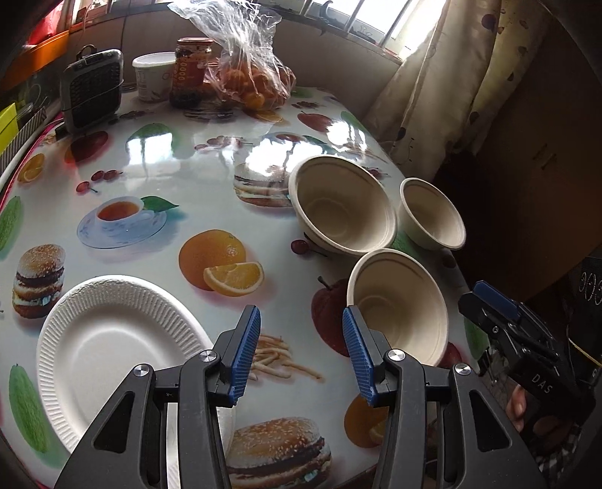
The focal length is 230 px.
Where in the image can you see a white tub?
[152,77]

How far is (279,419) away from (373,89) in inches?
34.49

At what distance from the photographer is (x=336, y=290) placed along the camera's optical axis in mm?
234

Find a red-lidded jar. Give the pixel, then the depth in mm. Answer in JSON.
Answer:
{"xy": [192, 72], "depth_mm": 267}

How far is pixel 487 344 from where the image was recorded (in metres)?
0.28

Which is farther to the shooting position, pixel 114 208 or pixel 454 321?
pixel 454 321

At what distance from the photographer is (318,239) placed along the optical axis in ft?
0.71

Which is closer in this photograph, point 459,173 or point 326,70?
point 326,70

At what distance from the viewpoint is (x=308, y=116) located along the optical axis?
43.5 cm

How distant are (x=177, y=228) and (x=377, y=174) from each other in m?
0.34

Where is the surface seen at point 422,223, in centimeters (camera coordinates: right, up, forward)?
(20.4, 4.9, 34.4)

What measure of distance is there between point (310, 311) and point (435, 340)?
13.6 cm

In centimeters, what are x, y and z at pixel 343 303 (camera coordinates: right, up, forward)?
(4.5, -5.1, 22.9)

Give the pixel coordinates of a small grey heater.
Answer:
(92, 88)

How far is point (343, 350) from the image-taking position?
20.2 centimetres

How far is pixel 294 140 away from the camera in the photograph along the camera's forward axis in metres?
0.36

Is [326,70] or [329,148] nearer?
[329,148]

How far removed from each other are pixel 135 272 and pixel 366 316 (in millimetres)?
230

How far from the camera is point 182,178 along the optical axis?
0.24 meters

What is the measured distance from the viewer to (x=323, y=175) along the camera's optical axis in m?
0.27
